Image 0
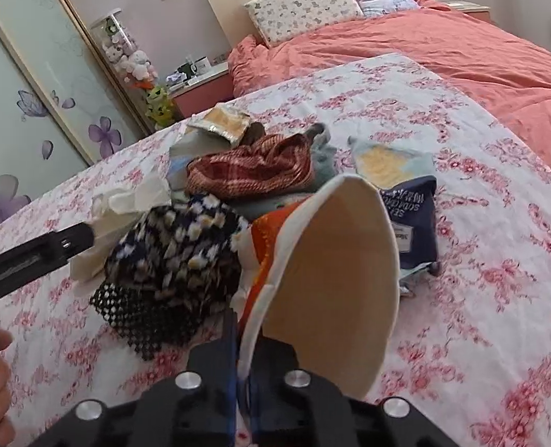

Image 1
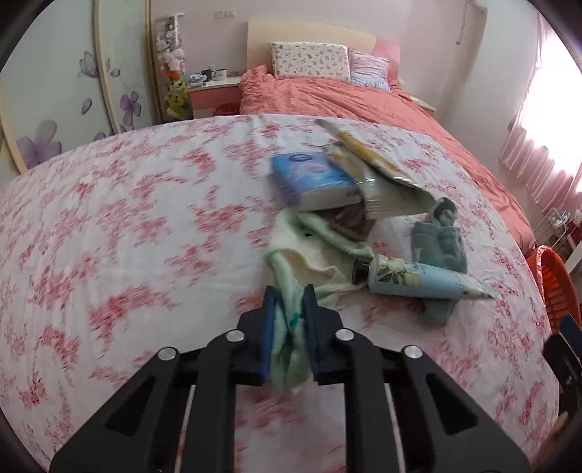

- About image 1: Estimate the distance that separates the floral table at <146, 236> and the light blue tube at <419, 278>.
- The Euclidean distance from the floral table at <146, 236> to the light blue tube at <419, 278> measures 0.192 metres.
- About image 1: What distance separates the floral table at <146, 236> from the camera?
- In camera coordinates, the floral table at <146, 236> has a depth of 0.148 metres.
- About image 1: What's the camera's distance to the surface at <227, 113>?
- From the lens, the surface at <227, 113> is about 1.441 metres away.
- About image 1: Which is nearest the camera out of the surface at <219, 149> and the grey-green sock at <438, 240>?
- Of the surface at <219, 149> and the grey-green sock at <438, 240>, nearest the camera position is the grey-green sock at <438, 240>.
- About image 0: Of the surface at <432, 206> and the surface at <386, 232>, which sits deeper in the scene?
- Measured from the camera, the farther of the surface at <432, 206> and the surface at <386, 232> is the surface at <432, 206>.
